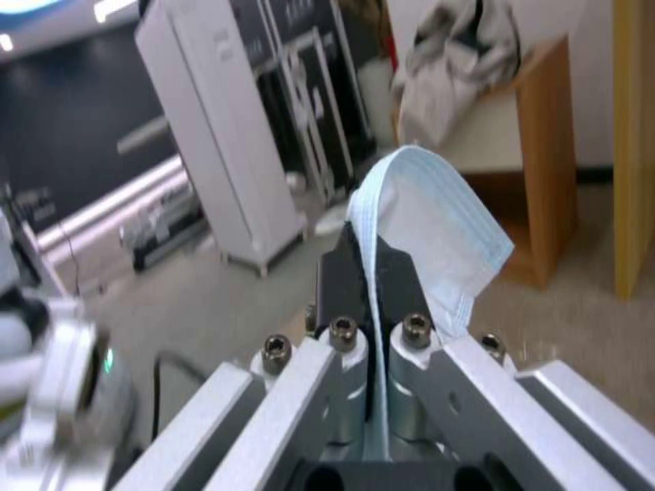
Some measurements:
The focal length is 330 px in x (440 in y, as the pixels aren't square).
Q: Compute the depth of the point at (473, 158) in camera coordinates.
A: 0.904 m
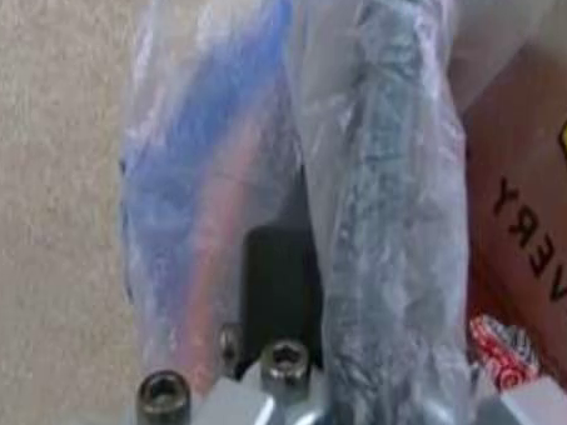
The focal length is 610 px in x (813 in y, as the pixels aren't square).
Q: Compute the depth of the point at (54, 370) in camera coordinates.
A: 0.415 m
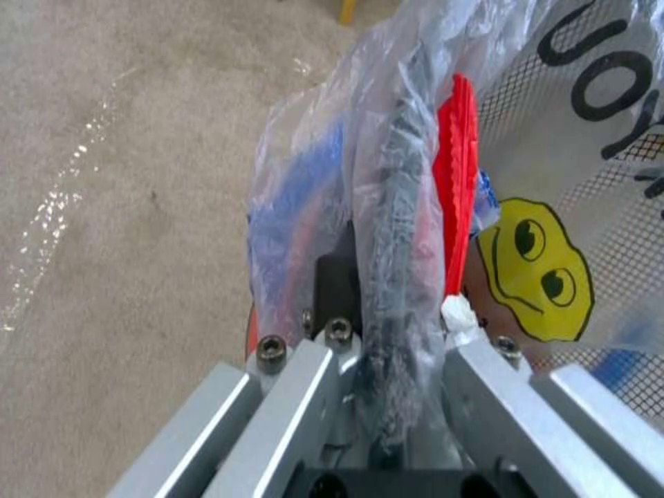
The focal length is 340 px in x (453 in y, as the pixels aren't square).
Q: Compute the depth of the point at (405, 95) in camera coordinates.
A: 0.091 m
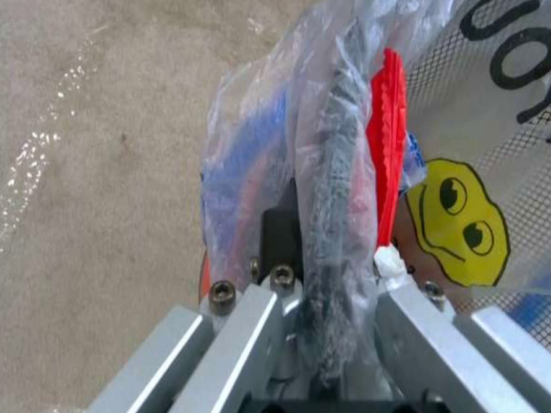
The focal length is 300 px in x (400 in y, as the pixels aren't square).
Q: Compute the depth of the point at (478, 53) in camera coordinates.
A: 0.149 m
